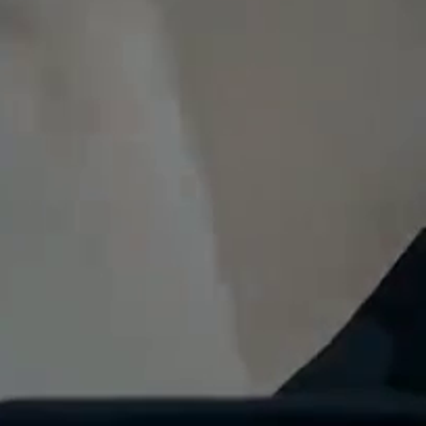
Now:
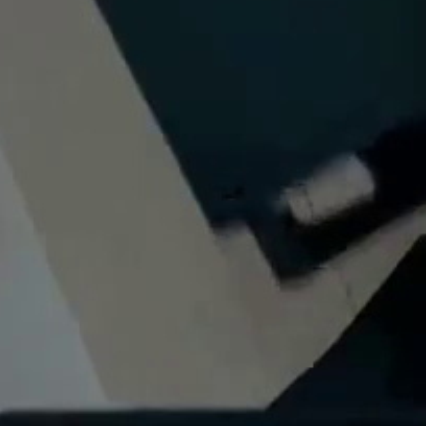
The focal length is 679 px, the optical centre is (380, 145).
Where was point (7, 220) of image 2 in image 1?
[133, 291]
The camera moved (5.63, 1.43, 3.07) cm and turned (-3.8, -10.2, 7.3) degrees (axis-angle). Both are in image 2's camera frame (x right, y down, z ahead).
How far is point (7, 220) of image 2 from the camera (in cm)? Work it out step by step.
In image 1: (133, 291)
Lens distortion: small
Corrected for the turn = (133, 291) rotated by (3.8, 10.2, -7.3) degrees = (281, 260)
Parallax in x = 281 - 7 = 274 px
Pixels from centre = 281 - 380 = -99 px
Depth = (focal length * move right - pixels from centre * move ahead) / parallax = (679 * 5.63 - (-99) * 3.07) / 274 = (3822.77 - (-303.93)) / 274 = 4126.7 / 274 = 15.1 cm
